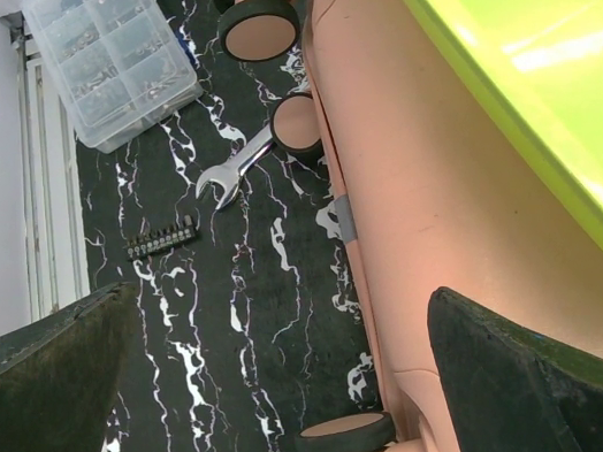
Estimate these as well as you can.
Work out how far the wheels @ 259,27 is from the camera's viewpoint. No need to be exact. Answer in a sentence.

The wheels @ 259,27 are at a depth of 32cm.

Which is at a greater distance from the camera, point 335,345 or point 410,367? Answer in a sentence.

Between point 335,345 and point 410,367, the object deeper in the scene is point 335,345.

what is distance between the wheels @ 259,27 and point 122,188
No need to be exact. Answer in a sentence.

The distance from the wheels @ 259,27 to point 122,188 is 27cm.

What's the range from the camera to point 61,183? No need to be exact. Answer in a sentence.

The z-distance from the camera to point 61,183 is 56cm.

Need the closer of point 459,303 and point 508,369 to the camera. Answer in a sentence.

Looking at point 459,303 and point 508,369, what sits nearer the lens is point 508,369.

Depth to point 314,216, please. No need to be exact. Answer in a sentence.

From the lens, point 314,216 is about 48cm away.

How far is point 314,216 from point 61,183? No need to be exact. Answer in a sentence.

The real-world distance between point 314,216 and point 61,183 is approximately 30cm.

depth from camera for point 122,188
No need to be exact. Answer in a sentence.

The camera depth at point 122,188 is 52cm.

